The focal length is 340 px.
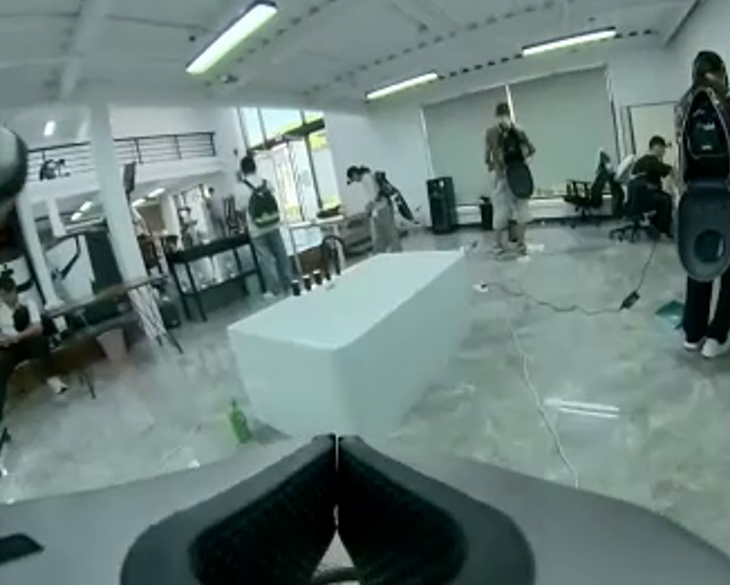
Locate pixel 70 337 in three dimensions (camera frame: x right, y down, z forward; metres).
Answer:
(-3.112, 0.530, 2.869)

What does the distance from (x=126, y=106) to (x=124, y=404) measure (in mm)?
3252

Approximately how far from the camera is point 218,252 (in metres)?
3.855

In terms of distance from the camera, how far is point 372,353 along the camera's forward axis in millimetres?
1453

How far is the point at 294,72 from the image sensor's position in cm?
420.6

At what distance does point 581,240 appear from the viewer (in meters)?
4.312

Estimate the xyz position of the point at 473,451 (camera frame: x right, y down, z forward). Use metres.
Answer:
(0.486, 0.706, 1.425)

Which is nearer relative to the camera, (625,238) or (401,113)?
(625,238)

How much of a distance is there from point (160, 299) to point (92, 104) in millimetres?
2413

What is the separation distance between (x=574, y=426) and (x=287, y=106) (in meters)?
5.154

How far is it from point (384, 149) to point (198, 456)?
17.431 ft

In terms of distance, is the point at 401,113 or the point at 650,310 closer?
the point at 650,310

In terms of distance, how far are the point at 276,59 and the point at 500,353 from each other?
3611mm

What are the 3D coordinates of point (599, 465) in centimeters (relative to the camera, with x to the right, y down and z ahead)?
(95.7, 70.8, 118.0)

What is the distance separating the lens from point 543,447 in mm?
1359

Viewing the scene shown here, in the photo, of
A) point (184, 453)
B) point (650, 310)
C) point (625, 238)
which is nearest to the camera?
point (184, 453)

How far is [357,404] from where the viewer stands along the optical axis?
139.9cm

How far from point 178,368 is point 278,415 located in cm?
149.1

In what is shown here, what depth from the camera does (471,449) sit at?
143.9 centimetres

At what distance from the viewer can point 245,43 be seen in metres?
2.982

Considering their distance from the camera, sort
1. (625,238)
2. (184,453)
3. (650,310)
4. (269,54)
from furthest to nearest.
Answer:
(625,238)
(269,54)
(650,310)
(184,453)

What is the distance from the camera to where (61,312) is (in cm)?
201.6

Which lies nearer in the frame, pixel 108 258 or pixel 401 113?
pixel 108 258
